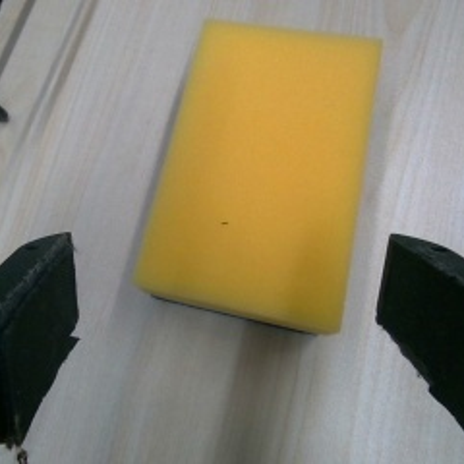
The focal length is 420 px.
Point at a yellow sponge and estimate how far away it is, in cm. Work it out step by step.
Pixel: (250, 236)
Endpoints: (168, 160), (361, 188)
Apparent span = sqrt((361 - 168)^2 + (188 - 160)^2) = 195 px
Real span ≈ 6.7 cm
Depth = focal length * real span / apparent span = 420 * 6.7 / 195 = 14.4 cm
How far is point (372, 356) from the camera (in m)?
0.158
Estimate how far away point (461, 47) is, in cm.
19.0
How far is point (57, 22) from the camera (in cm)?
21.7
